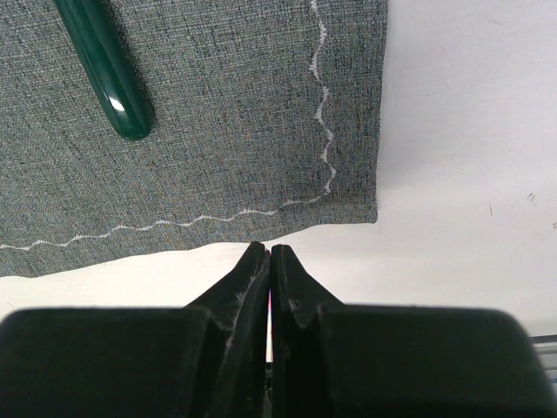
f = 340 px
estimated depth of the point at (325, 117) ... 13.8 cm.
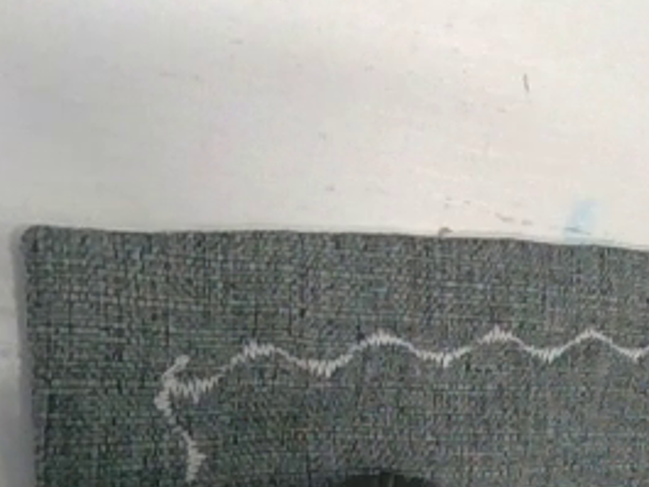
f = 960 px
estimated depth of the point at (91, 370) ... 12.9 cm.
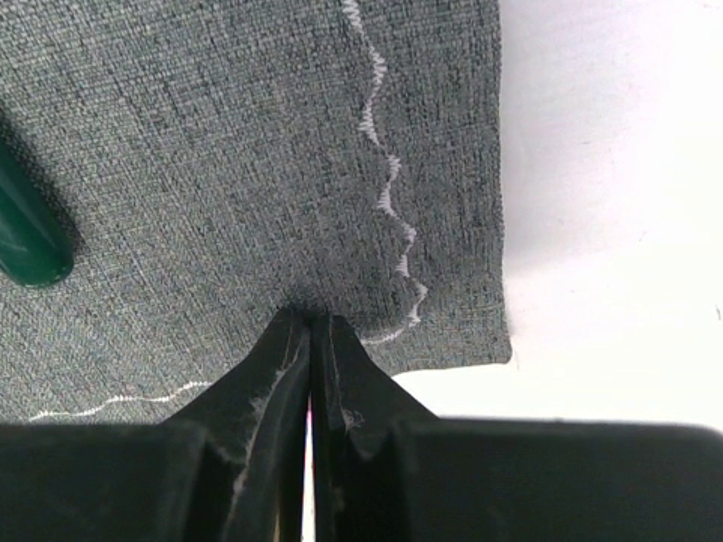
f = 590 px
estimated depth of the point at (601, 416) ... 19.8 cm.
